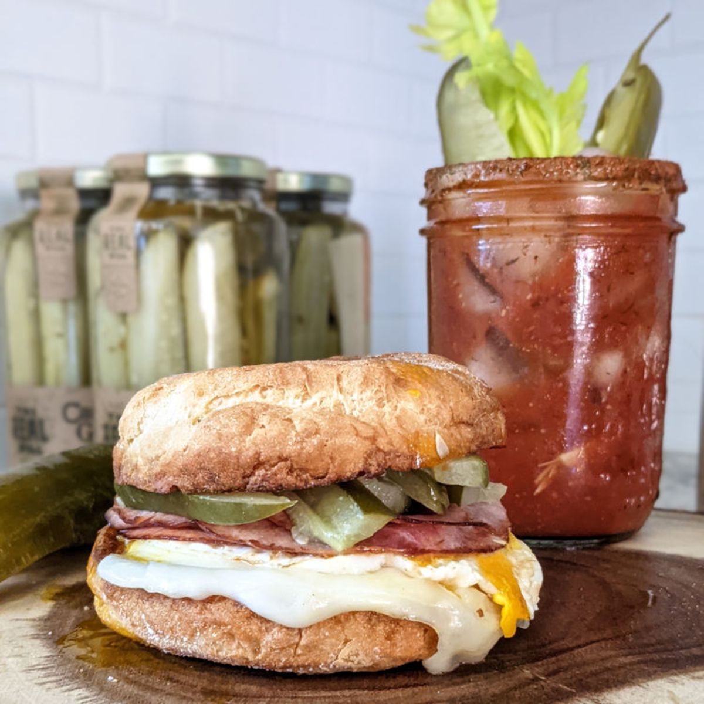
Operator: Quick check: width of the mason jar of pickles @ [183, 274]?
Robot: Roughly 90 mm
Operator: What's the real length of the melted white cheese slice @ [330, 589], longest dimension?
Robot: Roughly 114 mm
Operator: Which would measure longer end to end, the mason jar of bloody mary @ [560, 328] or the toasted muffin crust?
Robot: The mason jar of bloody mary
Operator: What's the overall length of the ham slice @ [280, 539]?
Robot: Roughly 107 mm
